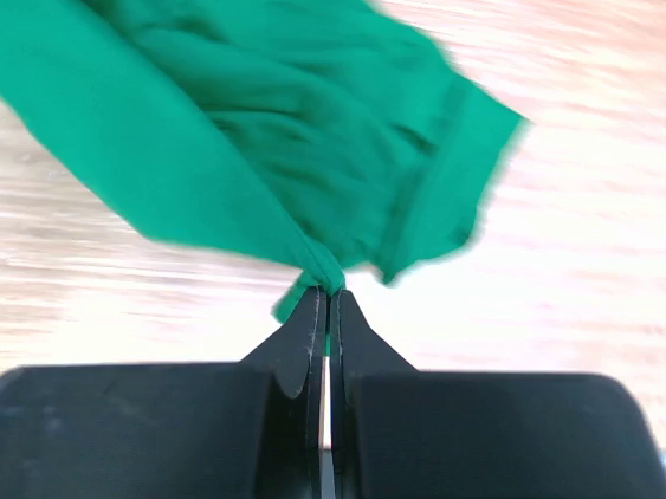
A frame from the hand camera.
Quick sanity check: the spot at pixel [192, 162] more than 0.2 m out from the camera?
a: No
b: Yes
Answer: b: Yes
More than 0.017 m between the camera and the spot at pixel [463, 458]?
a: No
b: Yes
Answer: b: Yes
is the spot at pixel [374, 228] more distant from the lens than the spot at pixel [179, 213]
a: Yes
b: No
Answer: a: Yes
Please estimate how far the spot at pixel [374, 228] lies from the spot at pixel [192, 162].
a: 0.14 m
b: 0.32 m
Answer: a: 0.14 m
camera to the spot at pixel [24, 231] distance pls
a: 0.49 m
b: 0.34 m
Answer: b: 0.34 m
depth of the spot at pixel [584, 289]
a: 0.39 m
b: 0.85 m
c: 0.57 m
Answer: a: 0.39 m
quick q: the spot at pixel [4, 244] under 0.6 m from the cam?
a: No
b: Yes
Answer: b: Yes
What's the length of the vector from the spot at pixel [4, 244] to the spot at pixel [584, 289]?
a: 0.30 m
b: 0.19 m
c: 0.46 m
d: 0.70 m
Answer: c: 0.46 m
